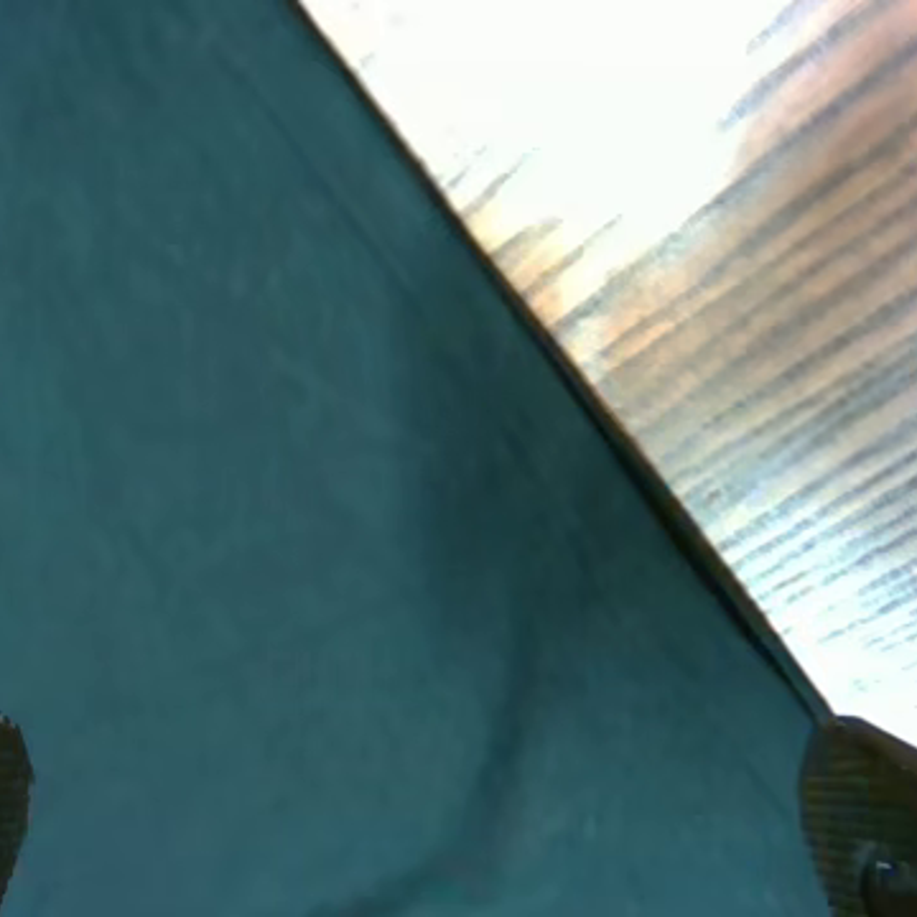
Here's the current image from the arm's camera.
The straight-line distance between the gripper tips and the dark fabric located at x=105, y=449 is 14.7 centimeters.
